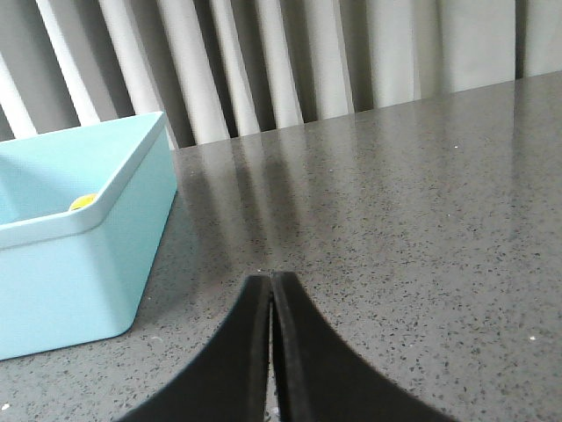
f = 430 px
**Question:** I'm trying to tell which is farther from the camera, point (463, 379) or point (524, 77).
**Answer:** point (524, 77)

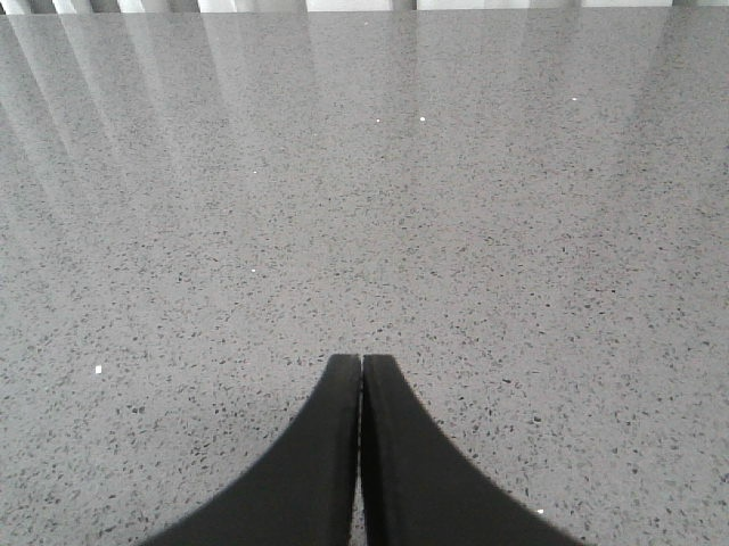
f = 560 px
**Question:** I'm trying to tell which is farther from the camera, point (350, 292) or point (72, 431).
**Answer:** point (350, 292)

